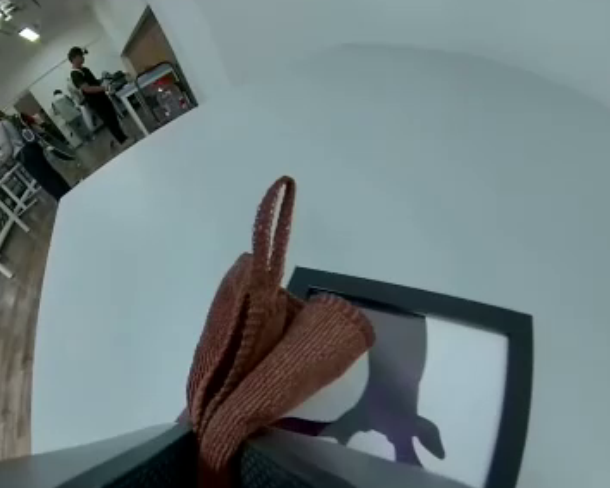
### What's the range from the camera to the surface at (429, 304)? Tell me briefly.
14.8 centimetres, roughly.

### The surface at (404, 387) or the surface at (454, 268): which one is nearer the camera? Tell me briefly.
The surface at (404, 387), it seems.

### How far does the camera sit from the surface at (333, 242)? Tell me briefly.
Estimated at 21.5 centimetres.

